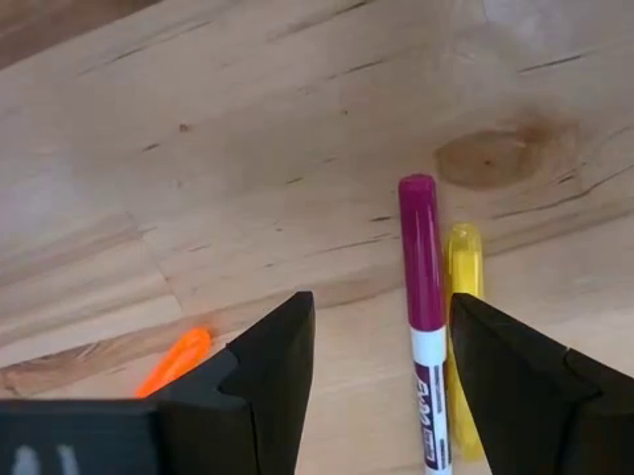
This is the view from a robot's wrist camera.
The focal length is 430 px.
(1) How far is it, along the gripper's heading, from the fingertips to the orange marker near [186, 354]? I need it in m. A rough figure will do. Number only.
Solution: 0.03
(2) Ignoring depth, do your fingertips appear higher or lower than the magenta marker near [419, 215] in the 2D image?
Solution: lower
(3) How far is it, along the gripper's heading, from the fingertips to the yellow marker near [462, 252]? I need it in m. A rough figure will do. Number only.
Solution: 0.02
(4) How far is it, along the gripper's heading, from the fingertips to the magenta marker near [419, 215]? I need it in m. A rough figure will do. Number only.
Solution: 0.02
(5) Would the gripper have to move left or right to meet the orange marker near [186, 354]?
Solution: left
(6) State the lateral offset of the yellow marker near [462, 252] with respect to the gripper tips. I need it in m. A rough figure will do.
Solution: right by 0.02
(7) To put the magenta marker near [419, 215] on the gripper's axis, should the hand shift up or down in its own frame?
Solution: up
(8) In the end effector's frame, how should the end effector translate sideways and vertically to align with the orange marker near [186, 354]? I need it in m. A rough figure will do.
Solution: left by 0.07, down by 0.03
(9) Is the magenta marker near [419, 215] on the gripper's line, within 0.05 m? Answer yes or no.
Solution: yes
